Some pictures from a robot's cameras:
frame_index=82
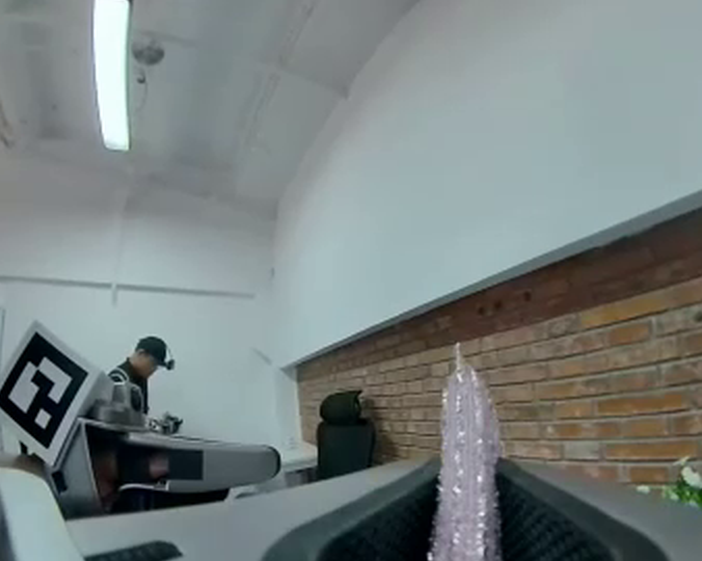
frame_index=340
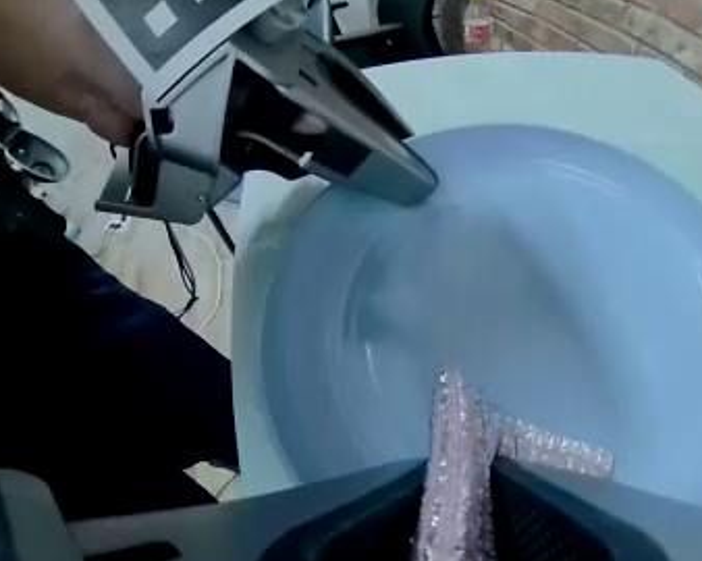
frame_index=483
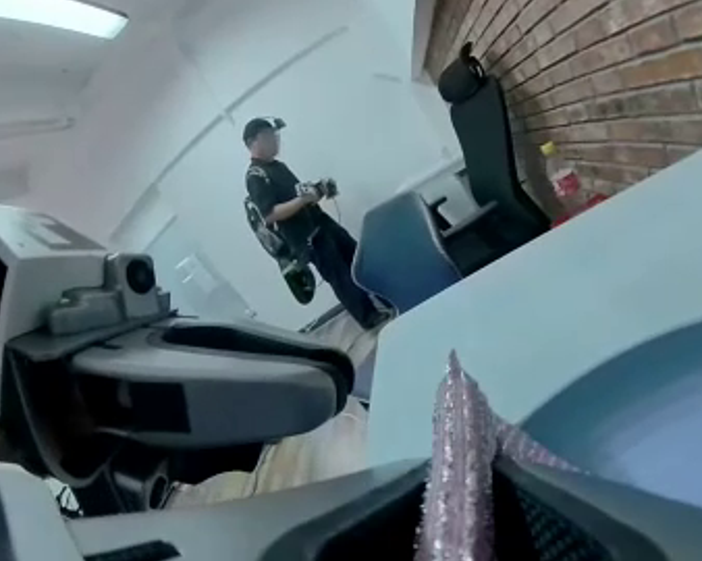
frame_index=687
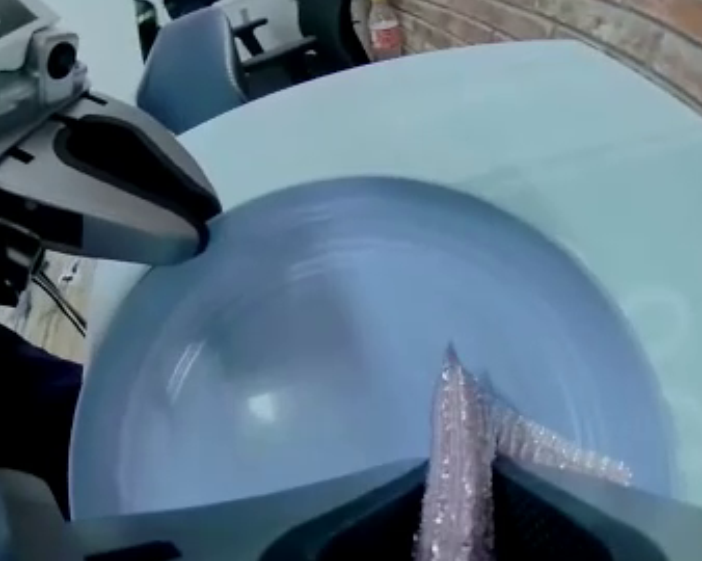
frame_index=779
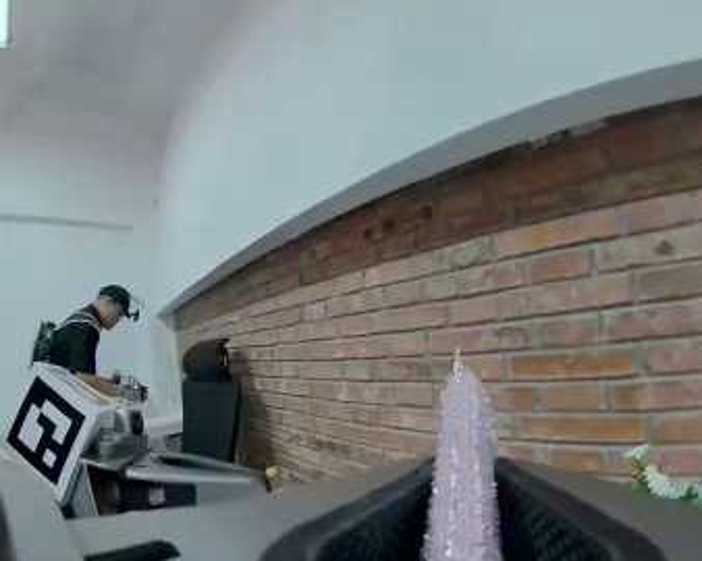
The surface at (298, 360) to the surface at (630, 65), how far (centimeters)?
about 109.5 cm
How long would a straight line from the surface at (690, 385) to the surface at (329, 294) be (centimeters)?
about 86.8 cm
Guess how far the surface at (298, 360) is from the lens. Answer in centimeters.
about 105.4 cm
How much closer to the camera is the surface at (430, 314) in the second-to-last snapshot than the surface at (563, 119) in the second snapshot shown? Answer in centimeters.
8.6 cm
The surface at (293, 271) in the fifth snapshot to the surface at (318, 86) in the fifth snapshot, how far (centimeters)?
about 55.9 cm
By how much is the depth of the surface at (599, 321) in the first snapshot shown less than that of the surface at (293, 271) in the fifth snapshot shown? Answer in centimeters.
49.4 cm
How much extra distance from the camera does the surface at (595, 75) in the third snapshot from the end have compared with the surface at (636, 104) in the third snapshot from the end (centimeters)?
about 8.2 cm
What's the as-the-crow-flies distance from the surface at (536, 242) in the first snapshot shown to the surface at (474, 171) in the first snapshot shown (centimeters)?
about 33.6 cm
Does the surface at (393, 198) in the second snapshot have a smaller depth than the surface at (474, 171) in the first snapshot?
yes
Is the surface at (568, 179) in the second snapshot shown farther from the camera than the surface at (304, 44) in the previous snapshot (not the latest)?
no
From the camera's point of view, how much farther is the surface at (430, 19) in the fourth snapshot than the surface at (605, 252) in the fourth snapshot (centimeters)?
about 57.4 cm
